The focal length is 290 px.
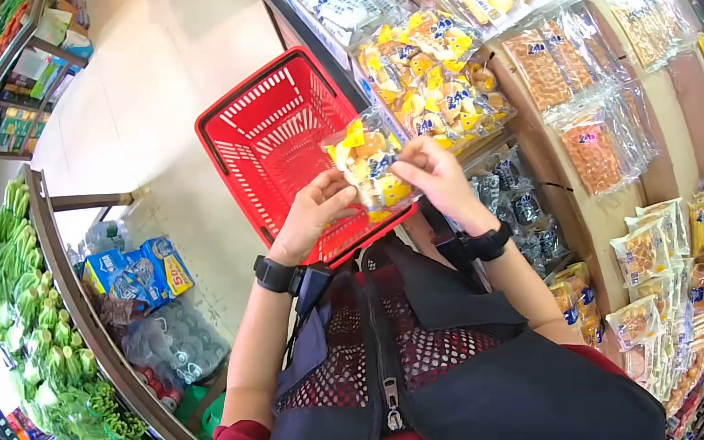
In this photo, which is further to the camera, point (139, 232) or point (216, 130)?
point (139, 232)

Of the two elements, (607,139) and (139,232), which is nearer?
(607,139)

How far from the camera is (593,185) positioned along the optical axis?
14.13 inches

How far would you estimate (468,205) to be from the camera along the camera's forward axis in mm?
319

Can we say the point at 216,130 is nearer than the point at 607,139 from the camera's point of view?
No

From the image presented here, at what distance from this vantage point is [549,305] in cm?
28.8

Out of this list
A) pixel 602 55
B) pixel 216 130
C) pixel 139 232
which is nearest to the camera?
pixel 602 55

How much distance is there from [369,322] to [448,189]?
174mm

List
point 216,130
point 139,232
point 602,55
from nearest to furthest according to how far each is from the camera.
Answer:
point 602,55 < point 216,130 < point 139,232

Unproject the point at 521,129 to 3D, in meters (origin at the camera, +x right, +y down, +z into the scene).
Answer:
(0.313, -0.172, 0.449)

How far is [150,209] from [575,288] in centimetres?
195.0

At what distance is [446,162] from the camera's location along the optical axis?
321 millimetres

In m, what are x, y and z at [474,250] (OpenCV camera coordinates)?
(0.152, 0.038, 0.333)

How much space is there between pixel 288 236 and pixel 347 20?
0.416 meters

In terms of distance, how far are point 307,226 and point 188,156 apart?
4.425 ft

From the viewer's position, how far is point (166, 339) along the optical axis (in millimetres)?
1049

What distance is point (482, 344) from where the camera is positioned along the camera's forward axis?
0.184m

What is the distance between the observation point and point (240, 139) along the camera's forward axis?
2.506 feet

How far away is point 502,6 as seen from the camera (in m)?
0.301

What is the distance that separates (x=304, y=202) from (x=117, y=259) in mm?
1176

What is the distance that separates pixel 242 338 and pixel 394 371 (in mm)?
225

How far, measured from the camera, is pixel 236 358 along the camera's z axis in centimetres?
31.8

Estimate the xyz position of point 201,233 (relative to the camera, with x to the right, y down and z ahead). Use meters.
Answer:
(-0.821, 0.069, 1.403)
